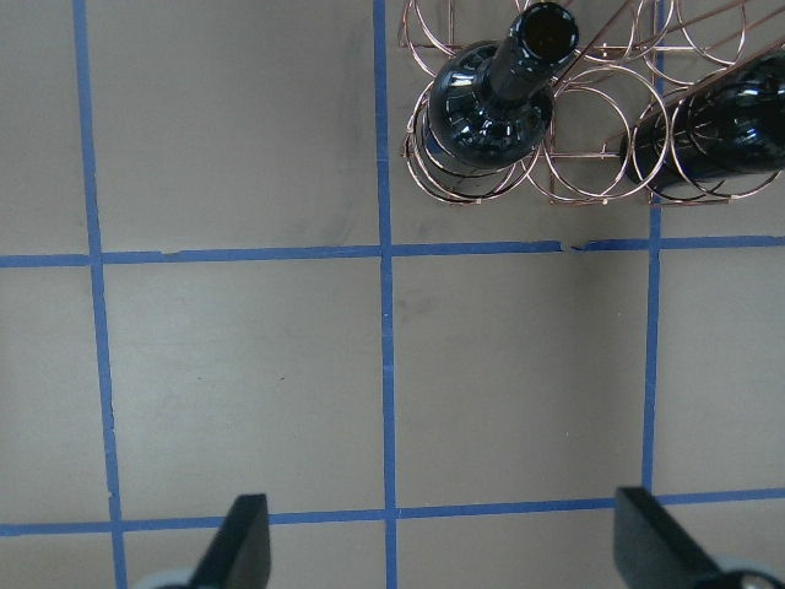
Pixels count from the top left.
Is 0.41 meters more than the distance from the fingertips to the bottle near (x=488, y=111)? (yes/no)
Yes
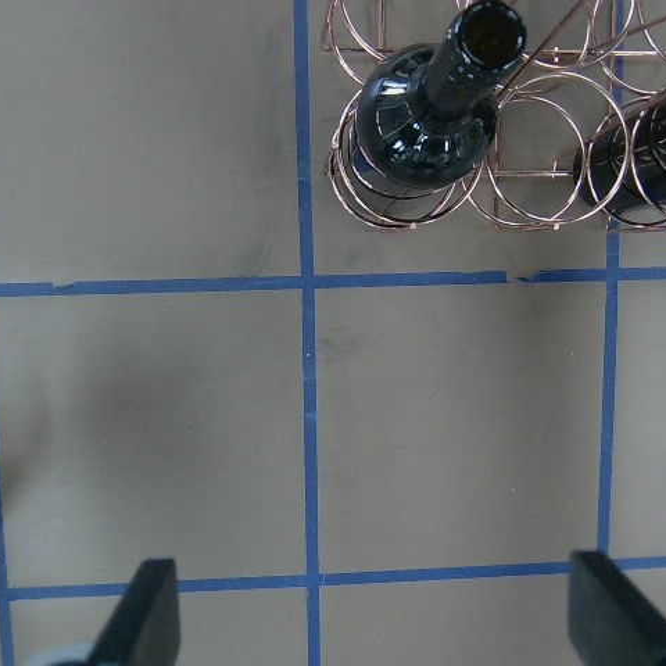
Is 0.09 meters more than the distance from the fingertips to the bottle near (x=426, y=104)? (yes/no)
No
